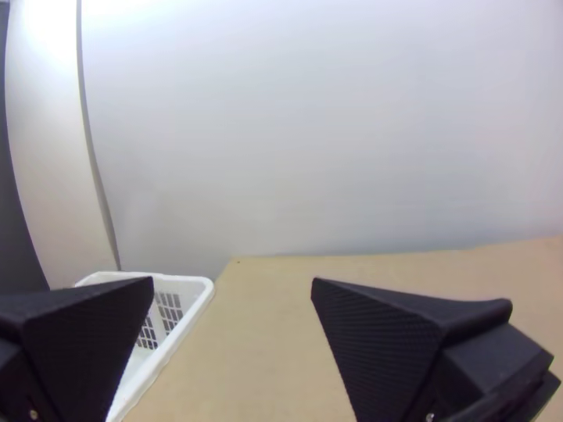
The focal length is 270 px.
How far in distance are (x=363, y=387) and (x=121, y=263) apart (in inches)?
34.19

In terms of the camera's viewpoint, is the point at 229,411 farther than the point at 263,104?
No

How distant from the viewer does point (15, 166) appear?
2.273ft

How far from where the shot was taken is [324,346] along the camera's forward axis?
0.352 metres

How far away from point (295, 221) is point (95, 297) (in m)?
0.569

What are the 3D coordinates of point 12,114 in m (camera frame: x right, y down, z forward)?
(-1.055, -0.416, 0.624)

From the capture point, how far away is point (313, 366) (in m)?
0.316

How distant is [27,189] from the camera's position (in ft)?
2.343

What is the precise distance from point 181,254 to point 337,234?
0.405m

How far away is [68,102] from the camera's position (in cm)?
60.0

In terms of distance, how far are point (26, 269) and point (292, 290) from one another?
1139mm

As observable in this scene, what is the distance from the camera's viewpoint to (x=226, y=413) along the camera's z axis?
24.5 cm

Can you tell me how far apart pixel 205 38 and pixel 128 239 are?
59.9cm

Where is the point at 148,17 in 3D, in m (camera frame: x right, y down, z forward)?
(-0.321, -0.521, 0.512)

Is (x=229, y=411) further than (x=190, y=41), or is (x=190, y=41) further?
(x=190, y=41)

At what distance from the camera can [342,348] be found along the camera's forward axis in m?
0.085

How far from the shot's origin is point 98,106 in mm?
595

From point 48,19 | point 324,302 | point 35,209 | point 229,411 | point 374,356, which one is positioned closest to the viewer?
point 374,356

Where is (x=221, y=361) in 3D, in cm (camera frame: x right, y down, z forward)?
(-7.7, 21.4, 33.3)

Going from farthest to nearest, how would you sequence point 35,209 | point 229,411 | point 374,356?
point 35,209, point 229,411, point 374,356

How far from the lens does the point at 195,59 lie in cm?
54.0

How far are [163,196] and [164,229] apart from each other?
0.092m

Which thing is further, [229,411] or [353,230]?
[353,230]
